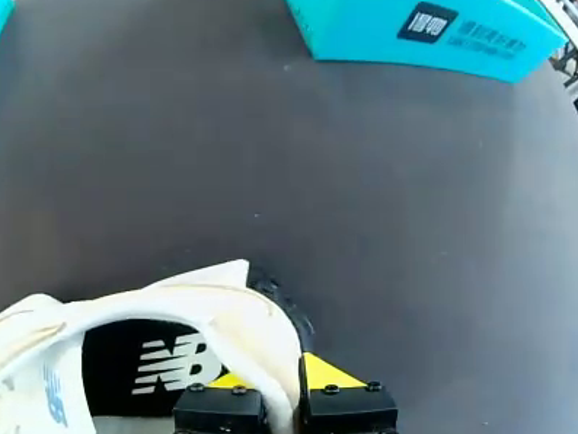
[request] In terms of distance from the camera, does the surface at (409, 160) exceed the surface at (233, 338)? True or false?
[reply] True
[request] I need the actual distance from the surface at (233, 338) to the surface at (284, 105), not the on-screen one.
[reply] 0.214 m
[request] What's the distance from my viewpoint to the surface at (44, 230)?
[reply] 0.190 m
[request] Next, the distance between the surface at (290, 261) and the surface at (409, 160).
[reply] 0.149 m
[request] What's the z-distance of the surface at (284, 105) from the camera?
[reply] 0.259 m
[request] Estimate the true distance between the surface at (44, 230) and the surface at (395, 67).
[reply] 0.379 m
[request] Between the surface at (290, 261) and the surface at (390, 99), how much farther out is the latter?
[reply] 0.064 m
